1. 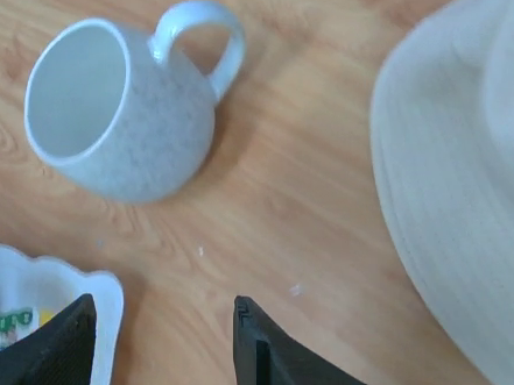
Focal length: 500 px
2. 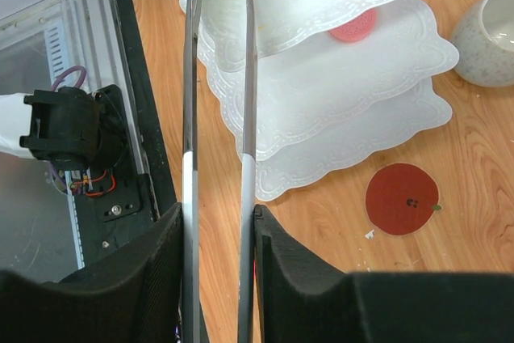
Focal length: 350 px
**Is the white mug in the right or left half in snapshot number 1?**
left

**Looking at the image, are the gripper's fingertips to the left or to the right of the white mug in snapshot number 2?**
left

